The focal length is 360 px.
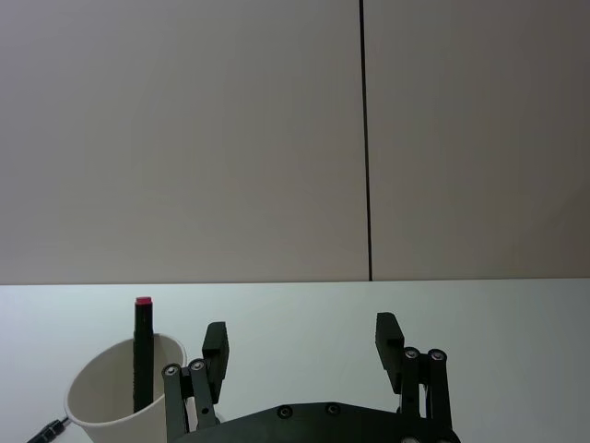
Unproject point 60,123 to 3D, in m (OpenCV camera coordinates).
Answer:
(-0.328, -0.139, 0.508)

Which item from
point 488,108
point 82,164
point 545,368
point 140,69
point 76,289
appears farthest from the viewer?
point 76,289

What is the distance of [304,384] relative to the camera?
0.40 metres

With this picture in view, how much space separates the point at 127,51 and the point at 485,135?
0.45 m

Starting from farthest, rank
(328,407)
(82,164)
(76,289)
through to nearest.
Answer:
(76,289) > (82,164) > (328,407)

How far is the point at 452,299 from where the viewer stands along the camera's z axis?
0.49m

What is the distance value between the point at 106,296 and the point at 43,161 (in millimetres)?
230

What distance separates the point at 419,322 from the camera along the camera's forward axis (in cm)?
46.0

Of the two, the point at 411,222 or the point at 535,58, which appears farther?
the point at 411,222

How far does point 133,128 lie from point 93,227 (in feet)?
0.63

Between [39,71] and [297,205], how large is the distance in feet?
1.27

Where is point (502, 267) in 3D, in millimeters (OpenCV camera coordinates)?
(295, 64, 507)

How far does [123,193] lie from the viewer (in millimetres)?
545

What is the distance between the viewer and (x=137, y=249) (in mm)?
589

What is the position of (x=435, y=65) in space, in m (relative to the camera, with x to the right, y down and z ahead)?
(0.161, -0.177, 0.406)

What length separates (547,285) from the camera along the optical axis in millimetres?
488

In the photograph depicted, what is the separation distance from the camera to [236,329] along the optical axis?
0.49m

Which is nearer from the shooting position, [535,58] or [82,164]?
[535,58]

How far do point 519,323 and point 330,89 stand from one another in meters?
0.37

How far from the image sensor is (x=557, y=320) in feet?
1.42

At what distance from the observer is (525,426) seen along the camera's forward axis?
32.9 cm

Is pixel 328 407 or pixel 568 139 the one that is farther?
pixel 568 139

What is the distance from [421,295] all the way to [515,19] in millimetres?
343
